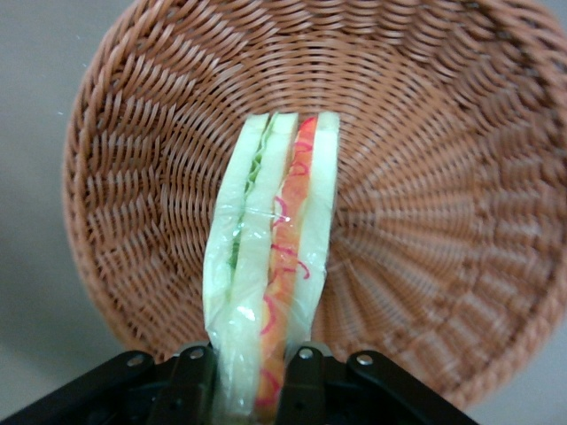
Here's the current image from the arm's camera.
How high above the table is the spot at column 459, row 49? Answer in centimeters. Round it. 3 centimetres
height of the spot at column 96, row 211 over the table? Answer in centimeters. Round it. 5 centimetres
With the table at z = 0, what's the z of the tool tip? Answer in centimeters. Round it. 9 centimetres
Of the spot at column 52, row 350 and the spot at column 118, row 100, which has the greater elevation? The spot at column 118, row 100
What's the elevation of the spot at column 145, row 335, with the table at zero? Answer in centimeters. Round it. 5 centimetres
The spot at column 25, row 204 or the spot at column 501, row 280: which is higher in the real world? The spot at column 501, row 280
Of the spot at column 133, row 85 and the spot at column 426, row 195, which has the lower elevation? The spot at column 426, row 195
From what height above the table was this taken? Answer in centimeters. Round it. 24 centimetres
